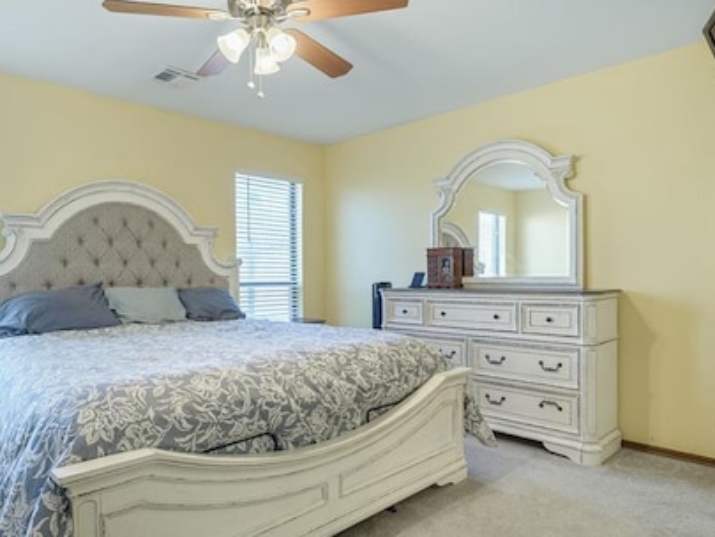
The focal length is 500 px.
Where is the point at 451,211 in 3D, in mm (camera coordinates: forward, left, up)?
(4274, -747, 469)

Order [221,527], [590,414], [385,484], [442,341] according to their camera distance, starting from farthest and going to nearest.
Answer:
[442,341]
[590,414]
[385,484]
[221,527]

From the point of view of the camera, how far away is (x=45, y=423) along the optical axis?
1395 mm

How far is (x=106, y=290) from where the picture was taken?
324cm

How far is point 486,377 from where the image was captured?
358 centimetres

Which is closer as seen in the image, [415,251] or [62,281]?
[62,281]

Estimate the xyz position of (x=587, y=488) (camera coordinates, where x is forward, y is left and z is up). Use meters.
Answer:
(2.80, -1.20, -1.17)

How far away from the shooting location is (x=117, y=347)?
2300mm

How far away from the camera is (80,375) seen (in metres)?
1.66

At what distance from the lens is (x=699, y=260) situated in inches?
128

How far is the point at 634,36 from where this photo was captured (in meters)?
3.08

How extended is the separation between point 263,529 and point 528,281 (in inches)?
107

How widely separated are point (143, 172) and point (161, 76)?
857 mm

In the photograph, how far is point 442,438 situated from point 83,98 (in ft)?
10.9

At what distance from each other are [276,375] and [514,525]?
1335mm

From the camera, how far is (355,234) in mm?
5019

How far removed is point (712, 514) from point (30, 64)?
4462 millimetres

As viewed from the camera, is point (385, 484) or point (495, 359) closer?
point (385, 484)

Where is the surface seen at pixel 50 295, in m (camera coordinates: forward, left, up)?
(2.93, 1.92, -0.17)

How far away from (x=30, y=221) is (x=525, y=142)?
11.5 feet

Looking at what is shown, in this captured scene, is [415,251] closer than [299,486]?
No

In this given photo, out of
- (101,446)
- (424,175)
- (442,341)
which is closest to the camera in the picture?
(101,446)

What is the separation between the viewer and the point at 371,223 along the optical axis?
16.0ft
